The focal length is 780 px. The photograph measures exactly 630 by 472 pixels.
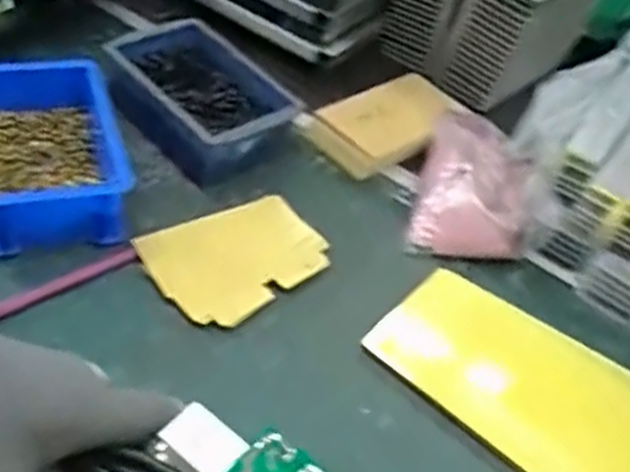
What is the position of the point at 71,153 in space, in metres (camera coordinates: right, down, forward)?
(-0.182, -0.061, 0.568)

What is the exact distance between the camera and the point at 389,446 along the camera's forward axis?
477 mm

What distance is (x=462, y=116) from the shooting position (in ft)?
2.135

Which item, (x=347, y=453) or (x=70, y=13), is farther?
(x=70, y=13)

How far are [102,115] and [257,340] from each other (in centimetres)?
22.2

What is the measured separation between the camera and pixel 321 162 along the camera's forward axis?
634mm

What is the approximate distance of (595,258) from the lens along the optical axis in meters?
0.585

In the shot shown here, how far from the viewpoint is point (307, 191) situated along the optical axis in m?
0.612

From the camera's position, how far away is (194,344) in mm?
491

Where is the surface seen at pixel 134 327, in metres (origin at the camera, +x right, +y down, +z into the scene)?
(-0.114, 0.058, 0.486)

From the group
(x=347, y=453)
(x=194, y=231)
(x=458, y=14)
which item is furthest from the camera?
(x=458, y=14)

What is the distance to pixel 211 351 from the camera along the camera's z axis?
1.608 feet

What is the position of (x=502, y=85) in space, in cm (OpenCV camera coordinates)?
(16.6, -13.5, 72.6)

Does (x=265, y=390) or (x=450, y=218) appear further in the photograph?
(x=450, y=218)

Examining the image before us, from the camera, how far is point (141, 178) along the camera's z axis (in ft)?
1.888

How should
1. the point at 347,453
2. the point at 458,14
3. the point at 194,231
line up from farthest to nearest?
1. the point at 458,14
2. the point at 194,231
3. the point at 347,453

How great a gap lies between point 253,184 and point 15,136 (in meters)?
0.184

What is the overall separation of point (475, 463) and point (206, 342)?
0.569 ft

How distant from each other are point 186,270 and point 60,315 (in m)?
0.087

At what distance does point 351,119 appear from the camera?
0.657 metres

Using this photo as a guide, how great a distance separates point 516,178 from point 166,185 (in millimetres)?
261

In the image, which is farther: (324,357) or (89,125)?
(89,125)

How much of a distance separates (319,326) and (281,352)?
32 millimetres
